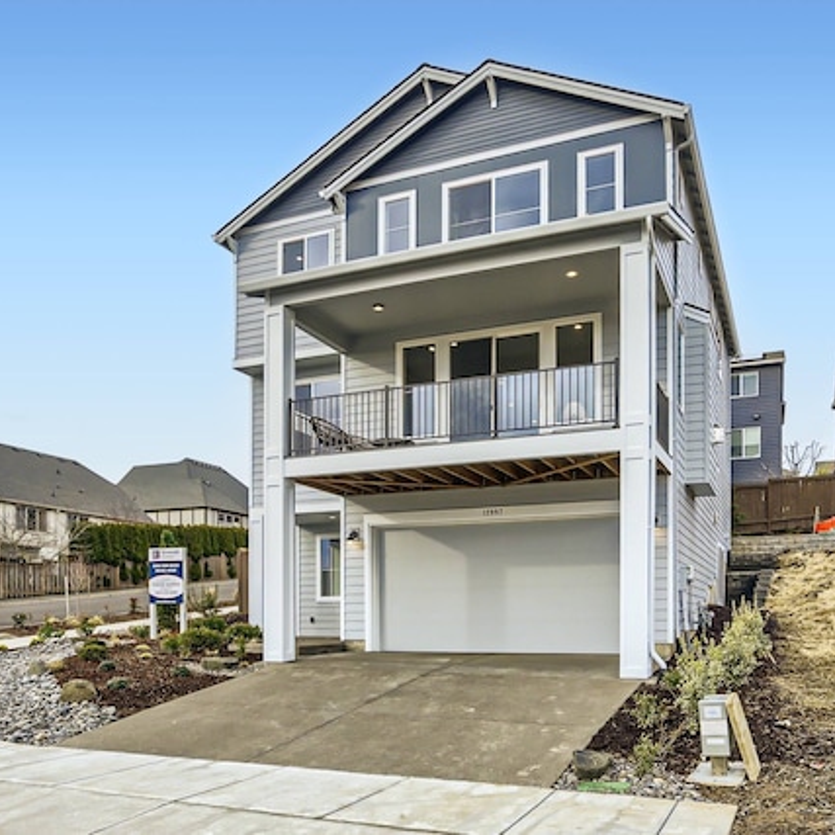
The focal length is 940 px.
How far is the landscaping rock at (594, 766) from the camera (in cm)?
818.0
